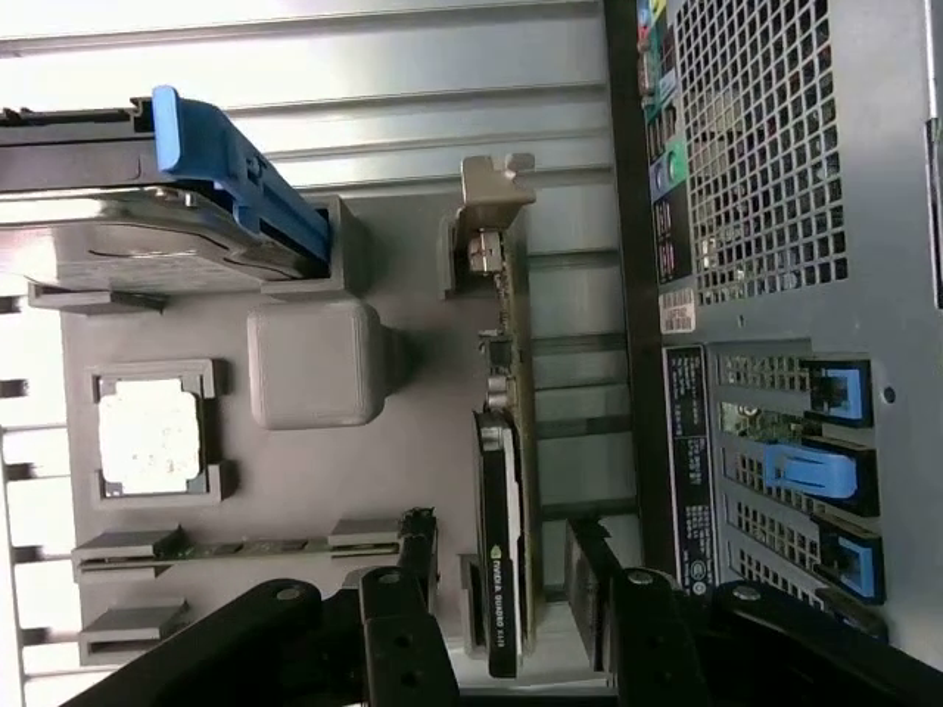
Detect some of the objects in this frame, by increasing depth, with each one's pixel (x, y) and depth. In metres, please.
1. hard drive: [156, 239]; 0.146 m
2. gray parts tray: [419, 451]; 0.271 m

